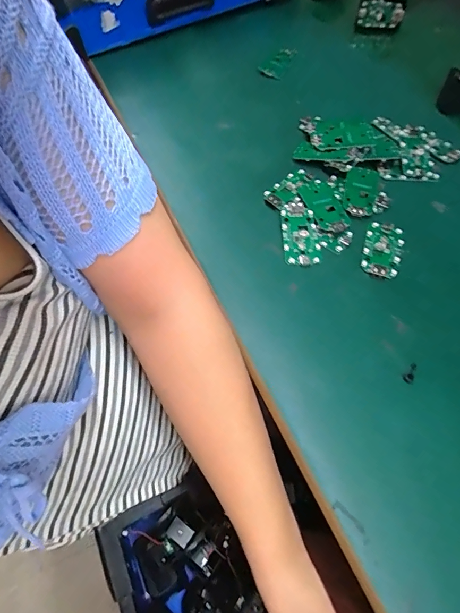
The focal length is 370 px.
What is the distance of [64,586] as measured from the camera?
75.5 cm

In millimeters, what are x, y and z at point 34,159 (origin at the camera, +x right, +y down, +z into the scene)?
(-92, -69, 173)

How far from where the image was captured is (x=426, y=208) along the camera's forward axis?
0.364 metres

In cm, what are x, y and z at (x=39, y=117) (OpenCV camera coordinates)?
(-8.7, -8.6, 16.7)

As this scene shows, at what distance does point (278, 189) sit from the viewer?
36.2 cm

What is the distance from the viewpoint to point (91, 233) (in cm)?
20.0

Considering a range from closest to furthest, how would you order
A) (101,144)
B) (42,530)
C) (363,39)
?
(101,144) → (42,530) → (363,39)

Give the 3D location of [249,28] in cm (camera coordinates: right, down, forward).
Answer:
(2.8, -40.6, 53.7)

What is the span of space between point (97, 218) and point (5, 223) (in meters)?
0.043

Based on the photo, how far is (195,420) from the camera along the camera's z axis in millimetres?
254

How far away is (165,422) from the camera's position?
1.160 feet

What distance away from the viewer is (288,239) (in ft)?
1.061

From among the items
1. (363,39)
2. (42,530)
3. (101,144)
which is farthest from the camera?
(363,39)

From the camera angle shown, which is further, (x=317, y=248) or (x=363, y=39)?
(x=363, y=39)

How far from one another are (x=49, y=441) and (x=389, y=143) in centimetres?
41.5

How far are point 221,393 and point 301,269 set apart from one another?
130mm

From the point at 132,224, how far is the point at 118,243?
0.043ft

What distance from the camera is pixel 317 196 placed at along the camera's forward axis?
1.159 ft

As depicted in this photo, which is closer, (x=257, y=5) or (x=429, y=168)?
(x=429, y=168)

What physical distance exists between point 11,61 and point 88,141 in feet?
0.136

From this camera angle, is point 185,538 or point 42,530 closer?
point 42,530

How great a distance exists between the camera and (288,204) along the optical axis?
0.347 m

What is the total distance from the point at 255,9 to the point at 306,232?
0.439 metres
